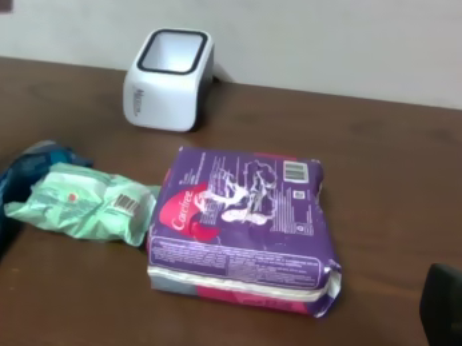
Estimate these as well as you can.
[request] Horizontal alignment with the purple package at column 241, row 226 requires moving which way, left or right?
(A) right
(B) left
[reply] A
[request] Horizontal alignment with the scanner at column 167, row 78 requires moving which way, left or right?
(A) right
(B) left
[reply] B
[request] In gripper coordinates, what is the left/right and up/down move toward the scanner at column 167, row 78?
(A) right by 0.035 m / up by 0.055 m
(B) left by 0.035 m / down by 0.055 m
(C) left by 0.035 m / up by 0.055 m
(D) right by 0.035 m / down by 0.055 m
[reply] B
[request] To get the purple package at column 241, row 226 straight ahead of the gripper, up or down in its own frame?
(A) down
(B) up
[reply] A
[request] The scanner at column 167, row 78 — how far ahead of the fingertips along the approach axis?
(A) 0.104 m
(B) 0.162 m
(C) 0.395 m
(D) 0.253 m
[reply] C
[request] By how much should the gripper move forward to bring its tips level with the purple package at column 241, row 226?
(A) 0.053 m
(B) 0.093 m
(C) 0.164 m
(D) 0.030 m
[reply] C
